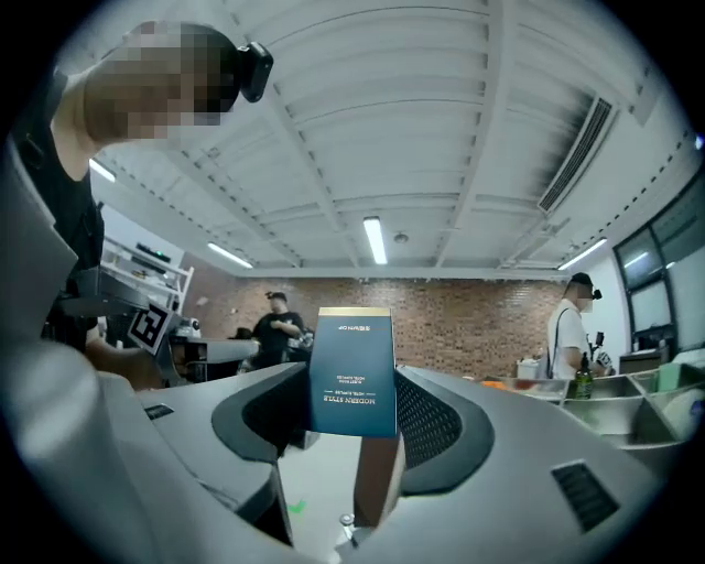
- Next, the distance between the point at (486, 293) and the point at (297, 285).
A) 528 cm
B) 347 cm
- A
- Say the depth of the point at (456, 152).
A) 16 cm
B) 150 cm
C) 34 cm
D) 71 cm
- B
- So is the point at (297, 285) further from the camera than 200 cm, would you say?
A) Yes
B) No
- A
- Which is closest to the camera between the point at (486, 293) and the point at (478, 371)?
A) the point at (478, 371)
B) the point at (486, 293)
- A
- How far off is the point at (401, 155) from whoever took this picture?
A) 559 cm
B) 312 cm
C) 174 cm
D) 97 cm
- C
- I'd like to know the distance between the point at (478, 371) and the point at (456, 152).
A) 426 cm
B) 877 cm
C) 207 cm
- A
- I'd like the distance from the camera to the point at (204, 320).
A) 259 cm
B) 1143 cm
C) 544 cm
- C
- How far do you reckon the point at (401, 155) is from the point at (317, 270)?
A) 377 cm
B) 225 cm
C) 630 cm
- A
